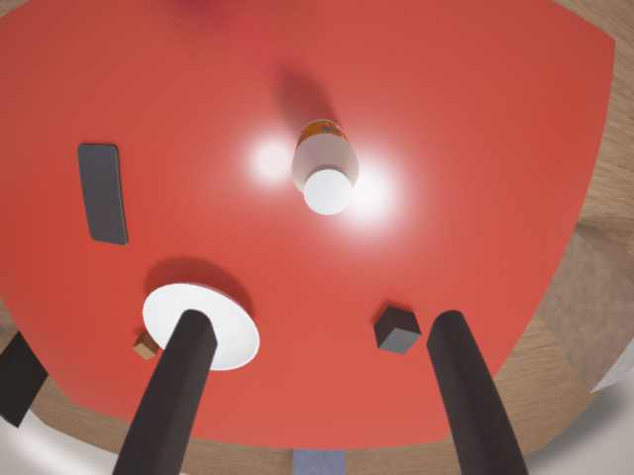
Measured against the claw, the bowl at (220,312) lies left.
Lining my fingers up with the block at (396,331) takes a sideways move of 4.2 in to the right.
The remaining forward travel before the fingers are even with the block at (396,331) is 8.9 in.
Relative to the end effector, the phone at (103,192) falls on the left.
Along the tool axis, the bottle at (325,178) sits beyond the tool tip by 4.3 in.
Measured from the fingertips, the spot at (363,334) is 16.1 in away.
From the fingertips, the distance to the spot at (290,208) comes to 11.2 in.
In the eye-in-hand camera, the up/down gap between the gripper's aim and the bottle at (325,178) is 0.6 in up.
